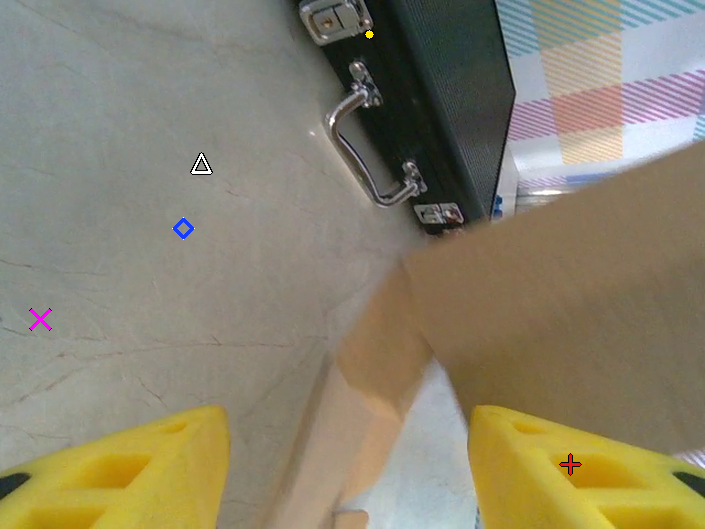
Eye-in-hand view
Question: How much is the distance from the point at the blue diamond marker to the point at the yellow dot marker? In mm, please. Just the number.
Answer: 162

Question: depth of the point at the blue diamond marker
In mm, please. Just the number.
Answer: 207

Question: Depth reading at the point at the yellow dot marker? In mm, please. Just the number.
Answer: 260

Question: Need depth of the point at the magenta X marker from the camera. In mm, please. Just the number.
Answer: 157

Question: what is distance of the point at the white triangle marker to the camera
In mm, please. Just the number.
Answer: 215

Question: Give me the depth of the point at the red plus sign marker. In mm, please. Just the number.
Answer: 71

